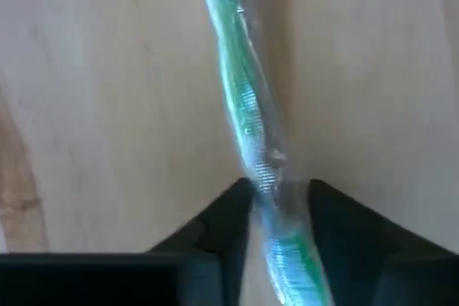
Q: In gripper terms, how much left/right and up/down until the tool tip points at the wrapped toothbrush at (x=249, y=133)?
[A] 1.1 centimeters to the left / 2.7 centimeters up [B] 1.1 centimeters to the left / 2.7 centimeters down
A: [A] 1.1 centimeters to the left / 2.7 centimeters up
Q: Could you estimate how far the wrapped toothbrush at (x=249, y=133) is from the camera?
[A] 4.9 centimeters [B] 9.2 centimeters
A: [B] 9.2 centimeters
